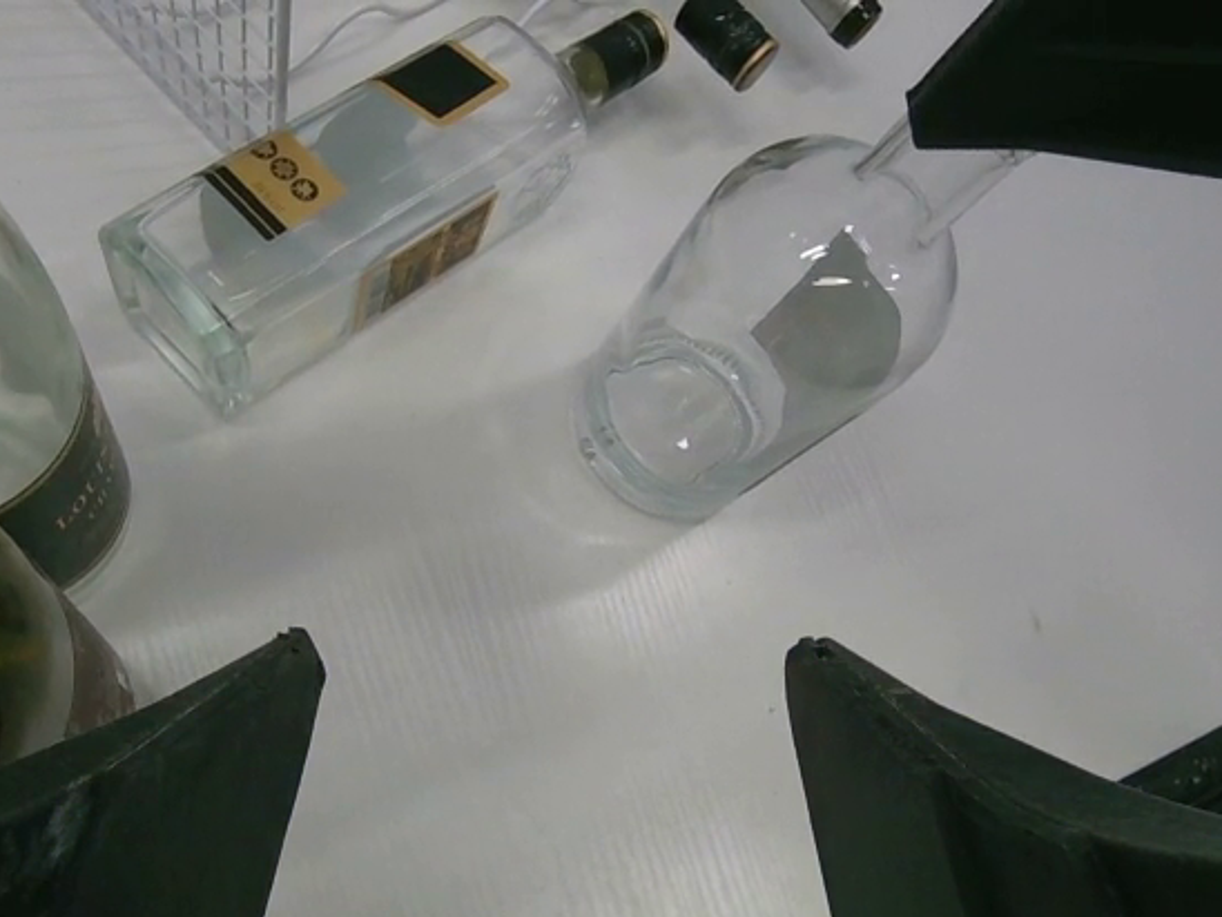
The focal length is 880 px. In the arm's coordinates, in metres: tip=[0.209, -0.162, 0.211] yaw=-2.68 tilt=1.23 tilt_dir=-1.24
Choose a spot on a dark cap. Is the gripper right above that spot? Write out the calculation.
Dark cap: pixel (743, 39)
Where the gripper would land: (395, 761)
Error right in the picture ≈ 0.132 m
Error up in the picture ≈ 0.335 m
Picture right, in the arm's axes = (cos(yaw), sin(yaw)) = (cos(-2.68), sin(-2.68)) = (-0.895, -0.445)
Picture up, in the arm's axes = (-sin(yaw), cos(yaw)) = (0.445, -0.895)
Move = error right × picture right + error up × picture up = 0.132 × (-0.895, -0.445) + 0.335 × (0.445, -0.895) = (0.031, -0.359) m
New position = tip + move = (0.209, -0.162) + (0.031, -0.359) = (0.240, -0.521) m
Length of the move = √(0.031² + (-0.359)²) = 0.360 m
Lined up (within 0.02 m)? 0.360 ≥ 0.02, so no
